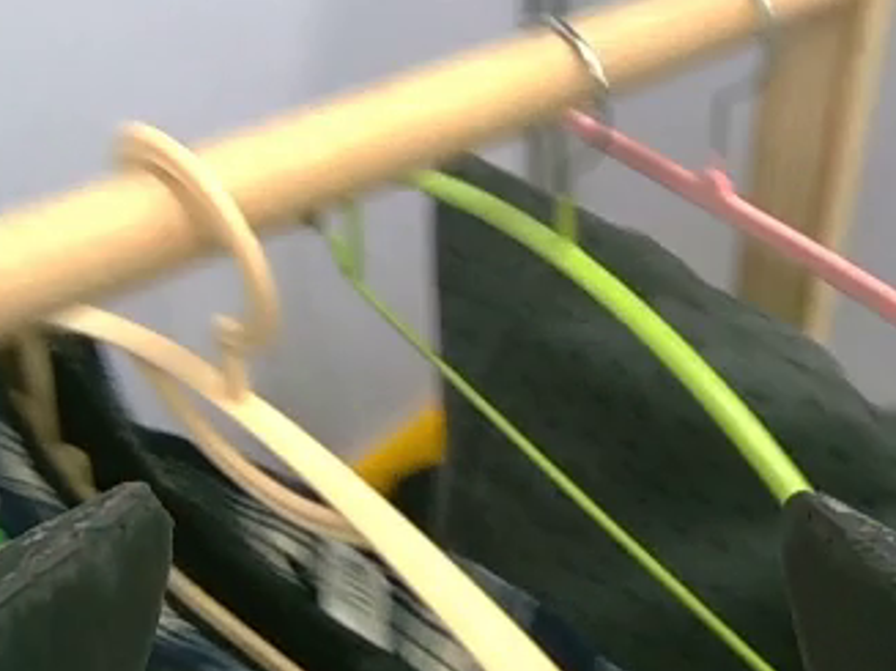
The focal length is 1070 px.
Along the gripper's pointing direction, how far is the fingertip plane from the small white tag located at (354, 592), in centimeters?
Approximately 10.4 centimeters.
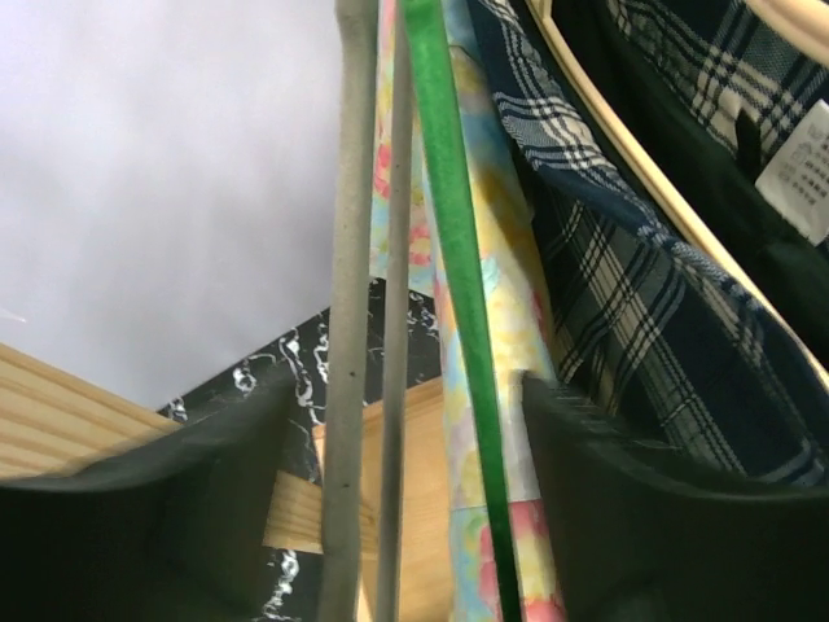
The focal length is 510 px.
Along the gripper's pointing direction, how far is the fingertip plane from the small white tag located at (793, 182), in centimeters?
Approximately 5.2 centimeters.
